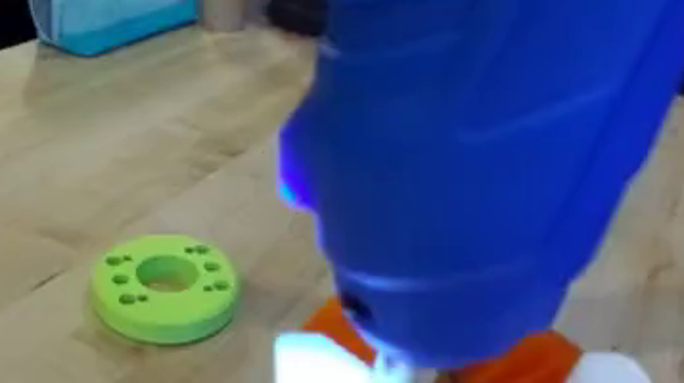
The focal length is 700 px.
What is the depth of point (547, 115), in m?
0.100
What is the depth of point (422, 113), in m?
0.104
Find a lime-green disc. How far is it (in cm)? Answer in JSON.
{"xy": [165, 288], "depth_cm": 44.2}
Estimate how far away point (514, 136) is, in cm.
10.2
